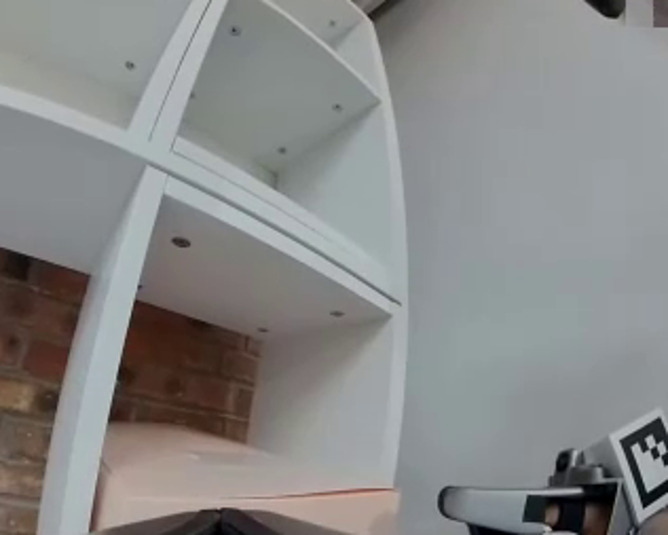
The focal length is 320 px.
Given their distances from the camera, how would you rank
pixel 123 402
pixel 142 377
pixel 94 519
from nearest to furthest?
pixel 94 519
pixel 123 402
pixel 142 377

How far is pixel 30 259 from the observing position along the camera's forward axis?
0.31 meters

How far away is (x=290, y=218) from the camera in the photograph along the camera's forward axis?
10.05 inches

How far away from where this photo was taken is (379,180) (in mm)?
438

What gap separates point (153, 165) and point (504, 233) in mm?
665

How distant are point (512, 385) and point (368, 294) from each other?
1.299 feet

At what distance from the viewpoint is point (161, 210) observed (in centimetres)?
19.3

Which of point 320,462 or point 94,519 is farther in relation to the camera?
point 320,462

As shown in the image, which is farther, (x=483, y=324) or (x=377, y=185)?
(x=483, y=324)

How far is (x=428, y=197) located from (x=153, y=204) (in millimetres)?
754

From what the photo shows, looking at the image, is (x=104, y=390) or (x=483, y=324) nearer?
(x=104, y=390)

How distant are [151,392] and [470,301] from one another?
611mm

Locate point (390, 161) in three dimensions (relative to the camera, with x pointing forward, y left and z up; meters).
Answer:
(0.442, -0.075, 0.137)

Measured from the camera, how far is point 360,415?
313mm

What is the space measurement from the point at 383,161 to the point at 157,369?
435mm

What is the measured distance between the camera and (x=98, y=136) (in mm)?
155

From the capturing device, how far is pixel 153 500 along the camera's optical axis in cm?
9.8

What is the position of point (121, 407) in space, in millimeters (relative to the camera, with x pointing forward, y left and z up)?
(347, 292, -189)

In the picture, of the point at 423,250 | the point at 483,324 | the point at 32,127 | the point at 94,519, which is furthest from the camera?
the point at 423,250

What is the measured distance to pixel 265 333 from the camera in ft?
1.41

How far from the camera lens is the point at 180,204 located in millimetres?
188

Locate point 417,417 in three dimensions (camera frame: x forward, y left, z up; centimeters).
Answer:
(61.1, -18.1, -28.5)

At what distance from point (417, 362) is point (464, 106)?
0.67m
